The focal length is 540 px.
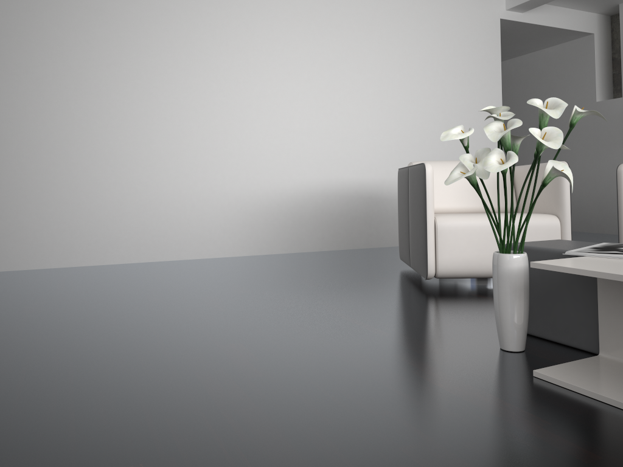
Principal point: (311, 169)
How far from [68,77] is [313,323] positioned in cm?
273

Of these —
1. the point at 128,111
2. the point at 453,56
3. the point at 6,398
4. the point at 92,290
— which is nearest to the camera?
the point at 6,398

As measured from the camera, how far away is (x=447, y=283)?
2.96 m

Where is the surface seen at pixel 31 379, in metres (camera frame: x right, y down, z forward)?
(-0.78, 0.59, 1.50)

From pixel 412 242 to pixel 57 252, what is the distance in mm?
2438

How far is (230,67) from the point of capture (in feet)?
14.1

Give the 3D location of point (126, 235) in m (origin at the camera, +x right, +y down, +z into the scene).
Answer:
(-1.35, 0.48, 3.92)

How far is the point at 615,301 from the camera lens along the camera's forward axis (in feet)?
5.14

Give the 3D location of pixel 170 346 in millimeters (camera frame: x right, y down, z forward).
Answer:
(-475, 598, 1807)

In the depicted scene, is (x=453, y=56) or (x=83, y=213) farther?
(x=453, y=56)

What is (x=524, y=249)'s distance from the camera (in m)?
1.91

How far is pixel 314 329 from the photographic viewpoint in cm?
200

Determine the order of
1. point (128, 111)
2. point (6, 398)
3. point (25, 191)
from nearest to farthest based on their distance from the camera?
1. point (6, 398)
2. point (25, 191)
3. point (128, 111)

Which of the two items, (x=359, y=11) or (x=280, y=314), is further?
(x=359, y=11)

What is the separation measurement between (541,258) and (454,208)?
4.84 feet

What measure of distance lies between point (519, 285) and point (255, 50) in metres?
3.21

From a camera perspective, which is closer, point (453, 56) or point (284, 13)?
point (284, 13)

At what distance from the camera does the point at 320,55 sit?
15.2 ft

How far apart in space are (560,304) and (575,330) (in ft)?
0.30

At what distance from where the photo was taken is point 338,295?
104 inches

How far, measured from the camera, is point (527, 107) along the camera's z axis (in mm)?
6969

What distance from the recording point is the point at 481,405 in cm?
128

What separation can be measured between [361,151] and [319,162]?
43 centimetres
